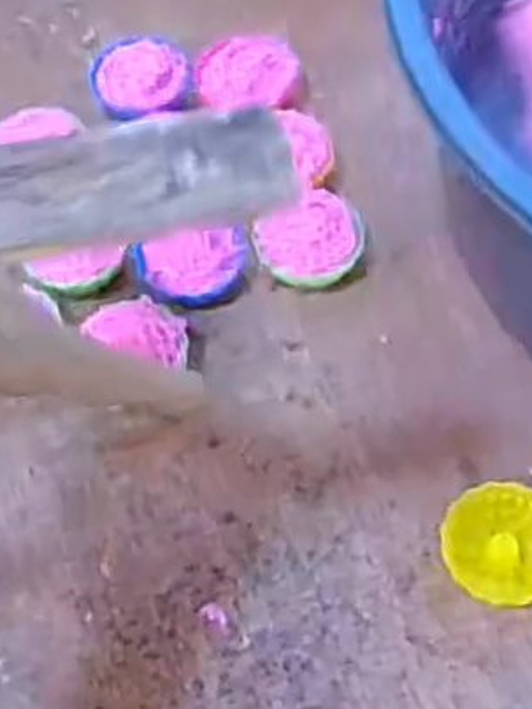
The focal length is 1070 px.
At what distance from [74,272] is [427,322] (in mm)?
200

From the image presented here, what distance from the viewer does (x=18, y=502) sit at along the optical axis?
0.563 m

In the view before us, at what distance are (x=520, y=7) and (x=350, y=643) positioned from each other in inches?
11.93

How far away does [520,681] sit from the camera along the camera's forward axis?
49.8 centimetres

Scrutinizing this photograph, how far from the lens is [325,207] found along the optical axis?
23.90 inches

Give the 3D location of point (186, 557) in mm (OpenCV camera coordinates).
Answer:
(-40, 103, 539)

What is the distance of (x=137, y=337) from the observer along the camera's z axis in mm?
565

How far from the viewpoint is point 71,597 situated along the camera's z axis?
1.750 feet

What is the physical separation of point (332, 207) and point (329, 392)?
10.6 centimetres

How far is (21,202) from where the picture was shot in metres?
0.230

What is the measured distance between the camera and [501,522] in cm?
52.2

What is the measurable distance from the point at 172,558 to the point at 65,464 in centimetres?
8.2

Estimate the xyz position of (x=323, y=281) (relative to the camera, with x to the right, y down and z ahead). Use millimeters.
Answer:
(32, -41, 600)

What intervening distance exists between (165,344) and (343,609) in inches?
6.52

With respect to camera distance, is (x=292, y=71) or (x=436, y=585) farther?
(x=292, y=71)

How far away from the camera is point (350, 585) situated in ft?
1.729

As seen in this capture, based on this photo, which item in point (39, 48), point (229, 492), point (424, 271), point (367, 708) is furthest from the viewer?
point (39, 48)

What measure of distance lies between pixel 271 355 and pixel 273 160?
1.172ft

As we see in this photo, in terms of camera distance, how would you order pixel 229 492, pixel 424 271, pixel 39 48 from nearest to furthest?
pixel 229 492 → pixel 424 271 → pixel 39 48

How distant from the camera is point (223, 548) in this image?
1.770 feet

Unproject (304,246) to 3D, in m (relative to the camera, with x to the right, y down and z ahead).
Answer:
(0.022, -0.060, 0.596)

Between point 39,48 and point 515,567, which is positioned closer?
point 515,567
